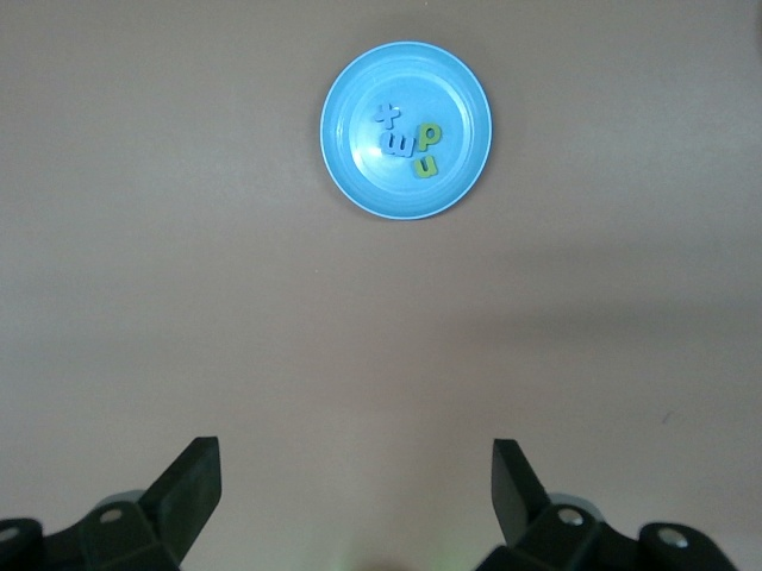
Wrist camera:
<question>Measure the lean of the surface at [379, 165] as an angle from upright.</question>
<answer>about 89°</answer>
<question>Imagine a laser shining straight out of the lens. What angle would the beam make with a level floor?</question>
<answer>about 79°</answer>
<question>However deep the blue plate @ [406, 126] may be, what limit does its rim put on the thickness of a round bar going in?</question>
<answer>about 18.7 centimeters</answer>
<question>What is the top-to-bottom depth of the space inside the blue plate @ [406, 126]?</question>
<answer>about 1.8 centimeters</answer>
